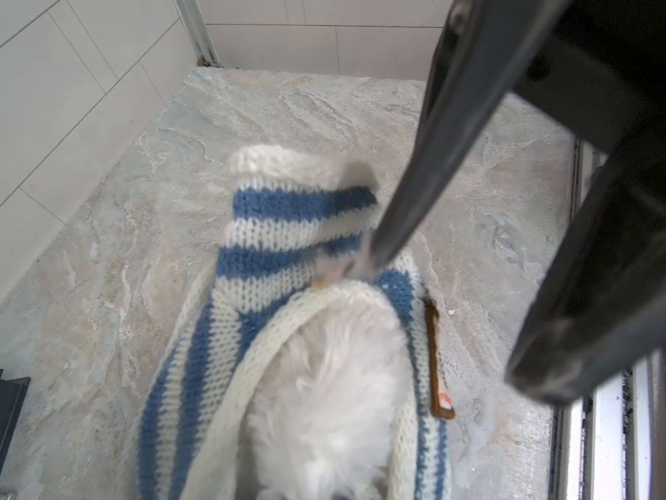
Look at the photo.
distance camera to point <236, 296> = 3.3 inches
point <557, 269> depth estimate = 3.1 inches
sensor-to-point <109, 181> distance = 22.1 inches
point <152, 59> depth from viewpoint = 25.6 inches
point <537, 489> or point <150, 55> farther away = Point <150, 55>
distance point <537, 489> to point <557, 269> = 11.8 inches
point <150, 55> distance from point <179, 112> = 4.5 inches
